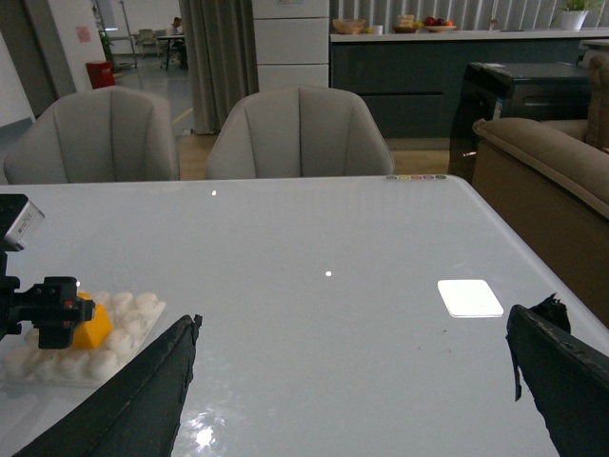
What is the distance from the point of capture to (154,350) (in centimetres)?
8.3

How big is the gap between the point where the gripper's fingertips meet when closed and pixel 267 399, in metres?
0.315

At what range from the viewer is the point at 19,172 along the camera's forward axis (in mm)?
1030

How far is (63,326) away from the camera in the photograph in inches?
13.31

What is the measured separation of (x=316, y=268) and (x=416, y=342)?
190 mm

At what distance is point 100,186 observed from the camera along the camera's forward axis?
87.1 centimetres

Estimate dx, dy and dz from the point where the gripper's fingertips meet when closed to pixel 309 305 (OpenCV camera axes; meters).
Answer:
(-0.002, 0.073, 0.401)

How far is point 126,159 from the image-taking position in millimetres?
1052

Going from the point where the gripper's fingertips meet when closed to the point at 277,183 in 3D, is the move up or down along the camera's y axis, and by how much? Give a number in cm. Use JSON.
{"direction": "up", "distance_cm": 13.5}

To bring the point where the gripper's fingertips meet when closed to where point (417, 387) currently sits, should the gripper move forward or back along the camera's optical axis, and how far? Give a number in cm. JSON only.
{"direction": "forward", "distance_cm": 28.5}

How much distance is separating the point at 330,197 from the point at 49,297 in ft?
1.823

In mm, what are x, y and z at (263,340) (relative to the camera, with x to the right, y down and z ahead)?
(-50, 127, 447)

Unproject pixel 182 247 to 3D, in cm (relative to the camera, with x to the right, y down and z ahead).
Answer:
(-20.7, 2.3, 63.8)

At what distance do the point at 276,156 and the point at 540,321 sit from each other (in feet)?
3.098

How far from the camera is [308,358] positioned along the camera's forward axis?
0.422 m

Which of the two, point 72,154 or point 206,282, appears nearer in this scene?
point 206,282

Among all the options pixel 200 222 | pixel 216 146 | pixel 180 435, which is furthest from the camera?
pixel 216 146

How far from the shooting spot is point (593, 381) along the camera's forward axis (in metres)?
0.072

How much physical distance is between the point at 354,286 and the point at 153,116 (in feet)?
2.506

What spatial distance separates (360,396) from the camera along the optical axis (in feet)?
1.242

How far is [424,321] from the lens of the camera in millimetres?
469

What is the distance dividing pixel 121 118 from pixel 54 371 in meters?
0.828

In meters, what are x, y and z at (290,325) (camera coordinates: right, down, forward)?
(-0.018, 0.114, 0.469)

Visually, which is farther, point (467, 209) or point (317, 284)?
point (467, 209)

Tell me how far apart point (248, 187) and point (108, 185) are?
32.9 centimetres

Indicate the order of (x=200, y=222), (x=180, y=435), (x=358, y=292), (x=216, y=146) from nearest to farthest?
(x=180, y=435)
(x=358, y=292)
(x=200, y=222)
(x=216, y=146)

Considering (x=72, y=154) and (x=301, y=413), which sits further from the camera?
(x=72, y=154)
